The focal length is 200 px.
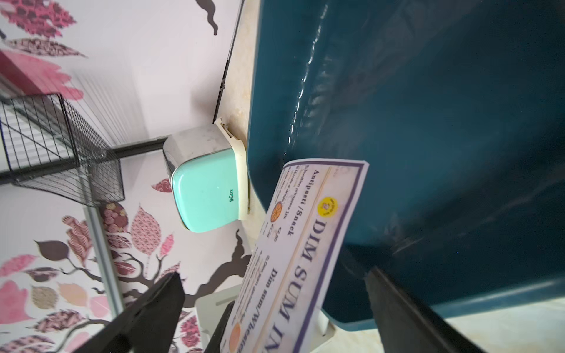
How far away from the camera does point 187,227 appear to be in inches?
21.96

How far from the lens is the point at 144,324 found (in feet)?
0.228

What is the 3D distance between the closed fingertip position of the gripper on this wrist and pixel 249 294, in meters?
0.059

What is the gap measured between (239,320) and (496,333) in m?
0.202

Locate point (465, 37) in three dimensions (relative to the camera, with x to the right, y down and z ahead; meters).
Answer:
(0.123, -0.080, 0.127)

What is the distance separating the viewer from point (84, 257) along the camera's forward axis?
2.042 ft

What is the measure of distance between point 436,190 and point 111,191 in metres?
0.868

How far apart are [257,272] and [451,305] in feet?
0.381

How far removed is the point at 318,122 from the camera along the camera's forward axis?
10.29 inches

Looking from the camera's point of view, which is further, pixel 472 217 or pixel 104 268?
pixel 104 268

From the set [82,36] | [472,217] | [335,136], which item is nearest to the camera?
[472,217]

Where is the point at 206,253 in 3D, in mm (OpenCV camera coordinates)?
(-265, 298, 760)

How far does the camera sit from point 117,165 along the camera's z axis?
27.62 inches

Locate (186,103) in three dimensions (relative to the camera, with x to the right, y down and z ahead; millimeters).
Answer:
(-285, -199, 634)

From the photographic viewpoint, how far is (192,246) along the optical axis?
2.448 ft

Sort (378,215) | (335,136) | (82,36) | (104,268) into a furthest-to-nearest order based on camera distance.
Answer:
(104,268) > (82,36) > (335,136) > (378,215)

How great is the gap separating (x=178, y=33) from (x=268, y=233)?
45.0cm

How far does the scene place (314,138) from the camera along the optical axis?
276mm

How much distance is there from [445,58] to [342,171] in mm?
107

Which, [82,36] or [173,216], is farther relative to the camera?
[173,216]

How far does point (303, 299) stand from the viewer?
0.345ft

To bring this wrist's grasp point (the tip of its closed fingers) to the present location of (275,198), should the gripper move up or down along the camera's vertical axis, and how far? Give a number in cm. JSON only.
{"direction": "up", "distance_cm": 2.8}

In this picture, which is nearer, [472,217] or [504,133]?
[504,133]

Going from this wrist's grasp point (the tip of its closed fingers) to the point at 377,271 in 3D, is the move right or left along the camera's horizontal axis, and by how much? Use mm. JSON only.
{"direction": "right", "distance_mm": 46}

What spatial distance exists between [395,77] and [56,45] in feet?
1.767

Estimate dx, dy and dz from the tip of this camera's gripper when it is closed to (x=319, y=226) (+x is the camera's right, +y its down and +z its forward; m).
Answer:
(0.026, -0.019, 0.023)

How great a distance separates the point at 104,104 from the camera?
509mm
